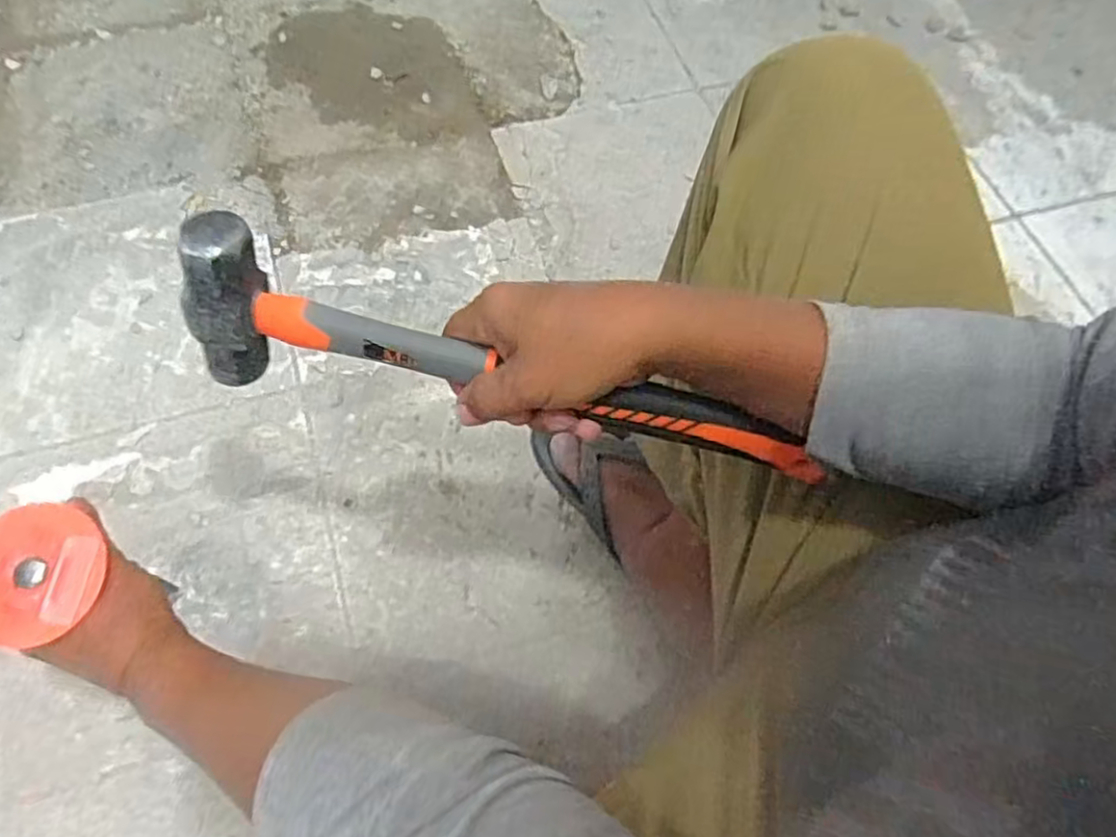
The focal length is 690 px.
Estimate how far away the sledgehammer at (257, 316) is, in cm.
37.9
